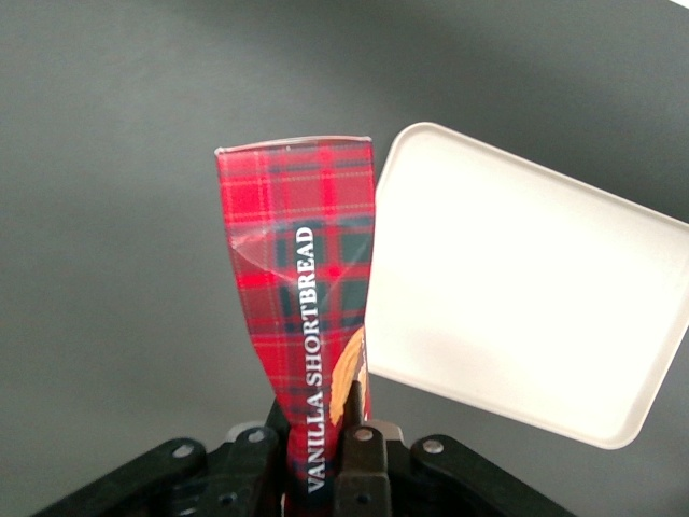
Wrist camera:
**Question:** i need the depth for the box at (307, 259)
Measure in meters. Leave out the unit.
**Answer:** 0.106

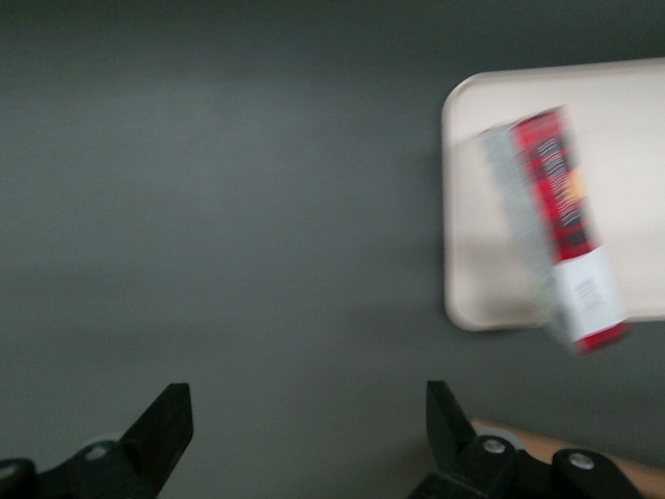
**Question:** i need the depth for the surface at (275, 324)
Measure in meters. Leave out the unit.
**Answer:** 0.468

